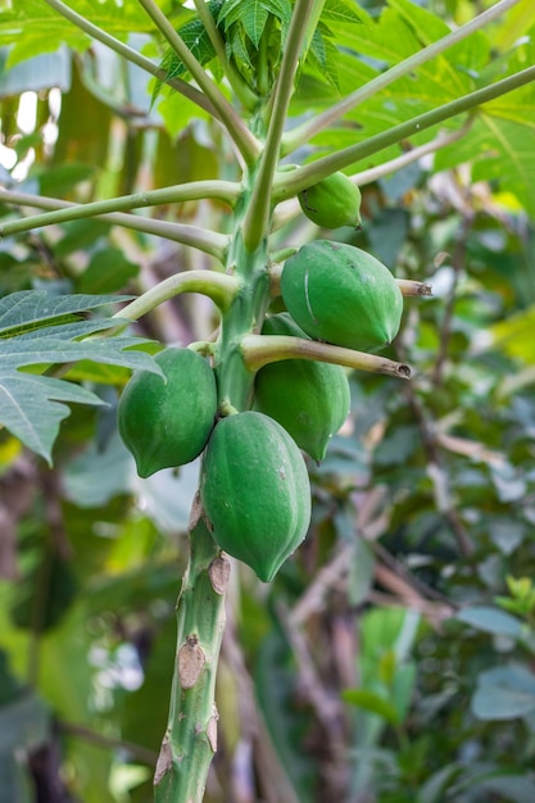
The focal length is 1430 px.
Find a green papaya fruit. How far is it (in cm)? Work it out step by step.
Pixel: (255, 491)
Opposite edges: (243, 412), (268, 581)
Apparent size = √((268 - 243)² + (581 - 412)²) = 171 px
True size ≈ 16.3 cm
Depth = focal length × true size / apparent size = 1430 × 16.3 / 171 = 136.3 cm
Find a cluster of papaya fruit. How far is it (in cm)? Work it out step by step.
Pixel: (284, 393)
Opposite edges: (207, 516), (357, 189)
Apparent size = √((357 - 207)² + (516 - 189)²) = 360 px
True size ≈ 35.5 cm
Depth = focal length × true size / apparent size = 1430 × 35.5 / 360 = 141.0 cm
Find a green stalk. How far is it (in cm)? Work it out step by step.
Pixel: (205, 553)
Opposite edges: (180, 799), (246, 189)
Apparent size = √((246 - 180)² + (799 - 189)²) = 614 px
True size ≈ 60.4 cm
Depth = focal length × true size / apparent size = 1430 × 60.4 / 614 = 140.7 cm
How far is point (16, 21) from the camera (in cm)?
179.5
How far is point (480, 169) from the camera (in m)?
2.056
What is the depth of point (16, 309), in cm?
146.8
